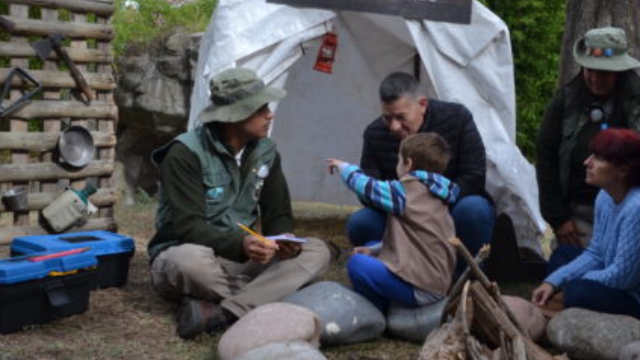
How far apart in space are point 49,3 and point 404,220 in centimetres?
238

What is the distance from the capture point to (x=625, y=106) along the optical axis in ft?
13.5

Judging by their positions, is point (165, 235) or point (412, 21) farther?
point (412, 21)

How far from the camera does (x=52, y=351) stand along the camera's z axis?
11.2 ft

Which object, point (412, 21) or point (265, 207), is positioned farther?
point (412, 21)

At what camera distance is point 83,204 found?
16.0 ft

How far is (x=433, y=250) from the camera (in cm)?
374

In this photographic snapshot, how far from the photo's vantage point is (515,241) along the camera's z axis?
16.1 ft

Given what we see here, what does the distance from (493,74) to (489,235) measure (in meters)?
1.13

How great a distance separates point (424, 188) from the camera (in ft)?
12.0

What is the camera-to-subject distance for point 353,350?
11.9ft

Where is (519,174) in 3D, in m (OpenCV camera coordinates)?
(1.12, -0.03, 4.96)

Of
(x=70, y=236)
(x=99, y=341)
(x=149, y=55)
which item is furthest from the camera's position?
(x=149, y=55)

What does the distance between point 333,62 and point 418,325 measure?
114 inches

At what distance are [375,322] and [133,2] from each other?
639 cm

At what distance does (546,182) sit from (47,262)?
229 centimetres

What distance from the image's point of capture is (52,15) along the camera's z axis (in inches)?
190

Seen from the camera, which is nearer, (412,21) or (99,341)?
(99,341)

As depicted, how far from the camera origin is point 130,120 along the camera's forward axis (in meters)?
7.80

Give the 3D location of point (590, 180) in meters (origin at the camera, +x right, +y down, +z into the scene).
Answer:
(1.07, 0.00, 3.47)

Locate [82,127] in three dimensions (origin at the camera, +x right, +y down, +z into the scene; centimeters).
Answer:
(-127, -28, 491)

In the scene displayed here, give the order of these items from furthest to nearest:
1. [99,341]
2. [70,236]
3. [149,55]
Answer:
[149,55], [70,236], [99,341]

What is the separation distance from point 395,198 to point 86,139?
208 cm
